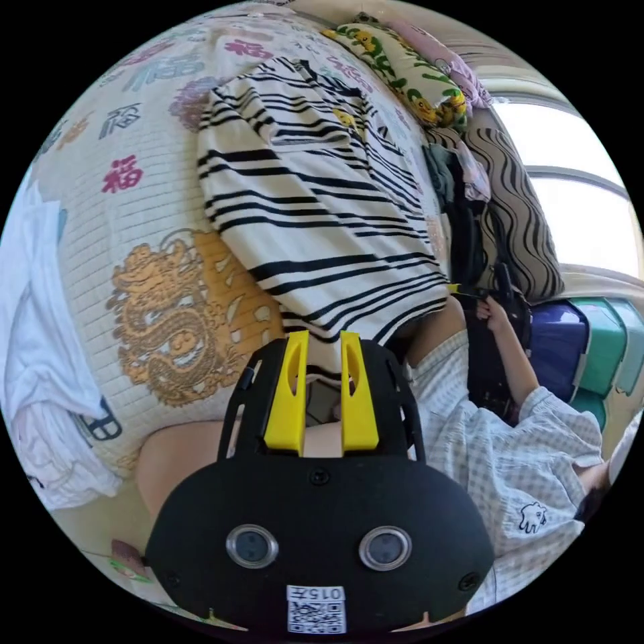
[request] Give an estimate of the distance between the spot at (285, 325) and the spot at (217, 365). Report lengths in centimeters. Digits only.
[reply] 9.9
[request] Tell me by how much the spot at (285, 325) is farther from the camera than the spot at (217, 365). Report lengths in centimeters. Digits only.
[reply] 4.6
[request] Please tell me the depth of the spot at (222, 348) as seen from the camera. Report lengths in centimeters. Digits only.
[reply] 19.8
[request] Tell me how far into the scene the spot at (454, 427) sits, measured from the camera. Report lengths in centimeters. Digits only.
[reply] 31.9
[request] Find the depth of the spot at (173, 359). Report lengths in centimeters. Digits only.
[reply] 16.0
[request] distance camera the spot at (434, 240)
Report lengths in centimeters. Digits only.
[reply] 62.1
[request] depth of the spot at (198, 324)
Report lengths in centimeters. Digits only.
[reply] 17.9
